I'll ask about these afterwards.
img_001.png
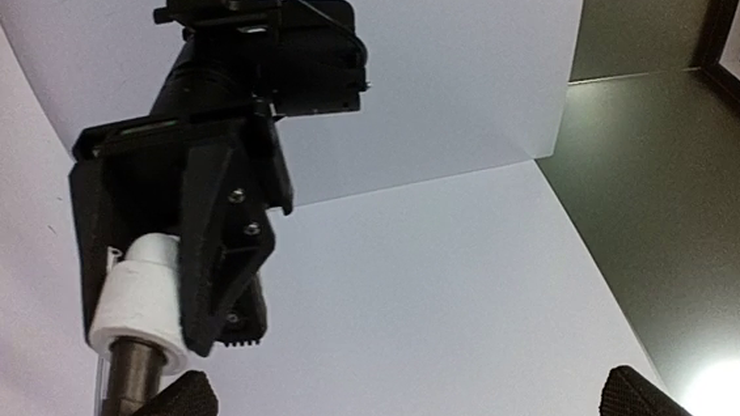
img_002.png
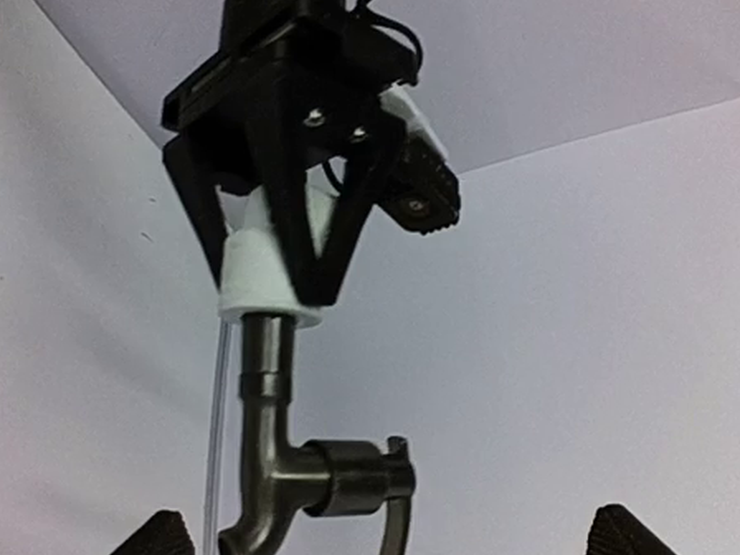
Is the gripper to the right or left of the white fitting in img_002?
right

